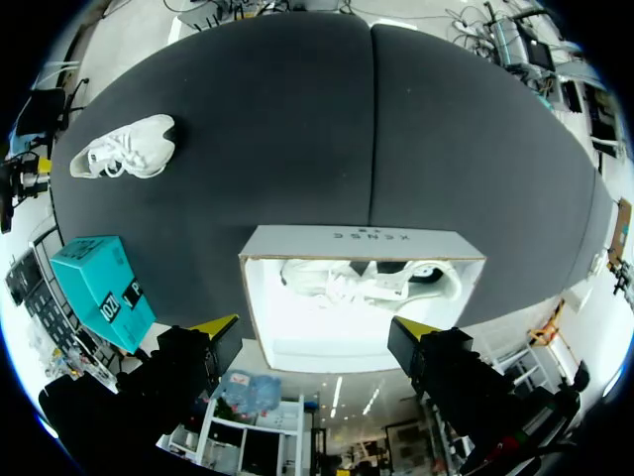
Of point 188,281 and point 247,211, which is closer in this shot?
point 247,211

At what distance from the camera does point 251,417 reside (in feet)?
5.517

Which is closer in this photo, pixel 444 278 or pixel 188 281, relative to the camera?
pixel 444 278

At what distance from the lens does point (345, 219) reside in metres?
0.341

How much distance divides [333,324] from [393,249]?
0.249m

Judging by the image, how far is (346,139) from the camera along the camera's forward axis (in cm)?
28.4

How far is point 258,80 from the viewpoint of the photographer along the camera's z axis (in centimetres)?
24.0

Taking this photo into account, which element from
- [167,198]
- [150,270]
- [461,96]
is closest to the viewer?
[461,96]

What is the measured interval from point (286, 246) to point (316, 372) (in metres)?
0.289

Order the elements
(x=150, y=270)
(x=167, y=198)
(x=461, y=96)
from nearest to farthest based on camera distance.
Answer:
(x=461, y=96) < (x=167, y=198) < (x=150, y=270)

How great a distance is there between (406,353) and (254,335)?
1.533 ft

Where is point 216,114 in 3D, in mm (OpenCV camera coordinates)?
(-162, -207, 261)

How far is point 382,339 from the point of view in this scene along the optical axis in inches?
18.27

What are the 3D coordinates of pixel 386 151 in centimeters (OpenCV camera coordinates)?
(10.8, -14.3, 29.0)

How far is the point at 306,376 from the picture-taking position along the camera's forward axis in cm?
192.4

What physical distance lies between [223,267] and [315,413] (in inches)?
120.98

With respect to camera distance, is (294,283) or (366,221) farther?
(366,221)

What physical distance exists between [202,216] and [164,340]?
0.317 m

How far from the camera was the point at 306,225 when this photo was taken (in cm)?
34.6

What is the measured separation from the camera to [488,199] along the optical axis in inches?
12.36

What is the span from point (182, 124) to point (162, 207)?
0.167 metres

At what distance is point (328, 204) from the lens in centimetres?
33.1

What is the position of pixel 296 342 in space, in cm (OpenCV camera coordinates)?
(-4.9, 23.6, 45.9)
